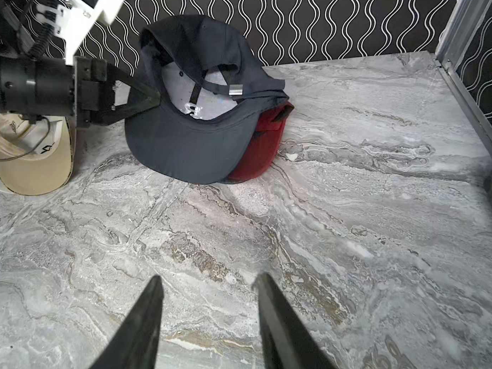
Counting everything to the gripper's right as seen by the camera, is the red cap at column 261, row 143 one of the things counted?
Yes.
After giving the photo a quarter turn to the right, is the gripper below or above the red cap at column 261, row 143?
Above.
